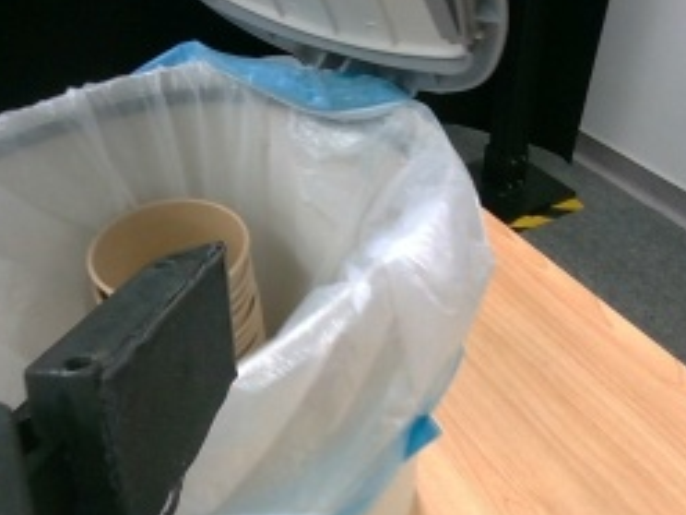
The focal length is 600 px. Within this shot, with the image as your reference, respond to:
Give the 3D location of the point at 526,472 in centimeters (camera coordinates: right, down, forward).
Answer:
(12.0, 14.0, 38.4)

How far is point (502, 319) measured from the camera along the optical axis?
1.605 feet

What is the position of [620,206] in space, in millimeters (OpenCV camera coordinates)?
(781, -143, 1603)

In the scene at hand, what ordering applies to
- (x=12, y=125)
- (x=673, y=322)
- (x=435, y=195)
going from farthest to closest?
(x=673, y=322) > (x=12, y=125) > (x=435, y=195)

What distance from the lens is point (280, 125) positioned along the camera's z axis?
30.6 centimetres

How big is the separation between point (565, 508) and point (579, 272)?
114.9 cm

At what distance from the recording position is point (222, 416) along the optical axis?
6.05 inches

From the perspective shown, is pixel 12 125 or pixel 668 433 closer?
pixel 12 125

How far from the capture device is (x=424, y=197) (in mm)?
203

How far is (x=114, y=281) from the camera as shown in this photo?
0.31 meters

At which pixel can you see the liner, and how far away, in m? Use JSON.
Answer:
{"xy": [385, 247], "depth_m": 0.184}

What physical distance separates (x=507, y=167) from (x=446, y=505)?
54.71 inches

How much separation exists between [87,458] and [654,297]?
1465 mm

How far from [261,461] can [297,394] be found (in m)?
0.03

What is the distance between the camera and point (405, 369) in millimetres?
197

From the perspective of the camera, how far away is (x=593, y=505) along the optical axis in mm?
361

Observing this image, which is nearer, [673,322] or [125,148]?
[125,148]

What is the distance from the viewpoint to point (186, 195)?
33.7 cm
